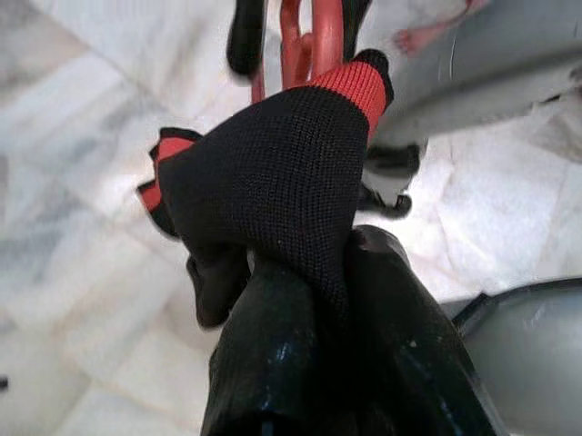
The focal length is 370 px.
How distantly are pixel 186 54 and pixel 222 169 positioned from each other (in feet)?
2.954

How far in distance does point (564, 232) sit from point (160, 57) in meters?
1.038

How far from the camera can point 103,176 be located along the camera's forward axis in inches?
31.29

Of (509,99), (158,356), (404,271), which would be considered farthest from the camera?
(158,356)

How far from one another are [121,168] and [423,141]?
65.8 centimetres

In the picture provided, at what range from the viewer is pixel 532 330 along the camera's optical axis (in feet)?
0.693

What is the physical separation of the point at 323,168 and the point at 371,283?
2.5cm

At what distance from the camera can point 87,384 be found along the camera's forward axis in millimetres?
717

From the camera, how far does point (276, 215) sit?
2.67 inches

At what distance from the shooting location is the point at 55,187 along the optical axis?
30.90 inches

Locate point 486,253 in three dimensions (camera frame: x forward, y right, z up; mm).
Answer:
(835, 437, -75)

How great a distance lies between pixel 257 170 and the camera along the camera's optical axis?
0.073 metres

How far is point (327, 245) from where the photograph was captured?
66mm

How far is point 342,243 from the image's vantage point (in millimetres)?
71

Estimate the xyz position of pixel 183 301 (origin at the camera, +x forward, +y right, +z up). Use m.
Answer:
(0.758, -0.229, -0.165)

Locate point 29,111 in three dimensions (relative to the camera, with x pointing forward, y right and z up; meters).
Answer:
(0.827, -0.601, 0.250)

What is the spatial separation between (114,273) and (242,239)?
778 mm

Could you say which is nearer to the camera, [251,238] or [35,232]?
[251,238]

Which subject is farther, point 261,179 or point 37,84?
point 37,84

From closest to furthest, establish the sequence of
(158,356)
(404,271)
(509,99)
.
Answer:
(404,271), (509,99), (158,356)

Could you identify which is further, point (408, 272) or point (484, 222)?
point (484, 222)

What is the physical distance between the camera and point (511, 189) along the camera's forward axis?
2.865ft

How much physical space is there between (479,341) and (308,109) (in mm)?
216
